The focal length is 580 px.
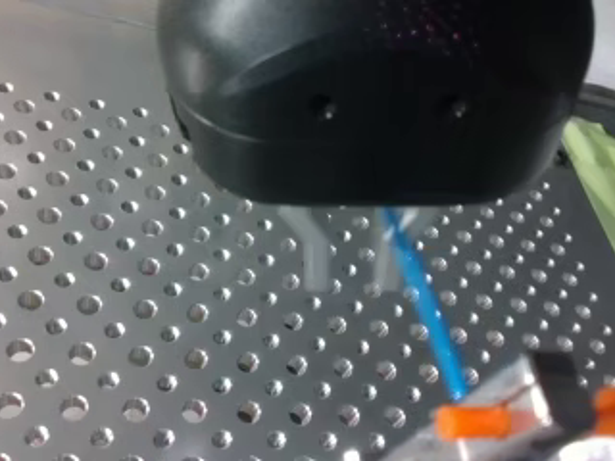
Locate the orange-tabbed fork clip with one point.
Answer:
[475, 421]

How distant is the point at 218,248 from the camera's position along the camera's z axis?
255 mm

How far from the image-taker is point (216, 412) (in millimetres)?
211

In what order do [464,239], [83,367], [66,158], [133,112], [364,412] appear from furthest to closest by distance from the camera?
[464,239], [133,112], [66,158], [364,412], [83,367]

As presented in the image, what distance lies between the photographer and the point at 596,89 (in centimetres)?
46.2

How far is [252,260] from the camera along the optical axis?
25.6 centimetres

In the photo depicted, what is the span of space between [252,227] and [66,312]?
3.46 inches

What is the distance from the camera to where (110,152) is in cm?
27.0

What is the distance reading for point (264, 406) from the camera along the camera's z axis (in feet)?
0.714

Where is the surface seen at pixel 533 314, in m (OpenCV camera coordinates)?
(0.113, 0.042, 0.290)

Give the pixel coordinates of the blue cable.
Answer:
(429, 317)

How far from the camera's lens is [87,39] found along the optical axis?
0.309m

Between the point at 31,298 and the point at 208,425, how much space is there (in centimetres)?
8.1

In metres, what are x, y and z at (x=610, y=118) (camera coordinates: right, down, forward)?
(0.228, -0.085, 0.444)

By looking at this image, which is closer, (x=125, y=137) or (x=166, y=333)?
(x=166, y=333)

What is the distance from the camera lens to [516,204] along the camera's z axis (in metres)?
0.339

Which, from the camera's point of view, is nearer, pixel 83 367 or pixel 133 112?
pixel 83 367

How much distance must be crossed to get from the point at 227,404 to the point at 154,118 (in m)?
0.149

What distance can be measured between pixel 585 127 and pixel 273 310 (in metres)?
0.284
